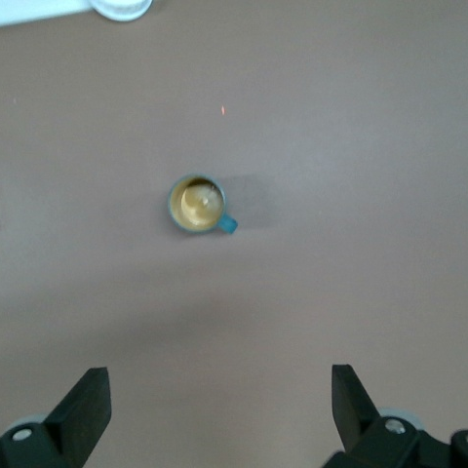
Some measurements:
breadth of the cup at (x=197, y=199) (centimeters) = 9.1
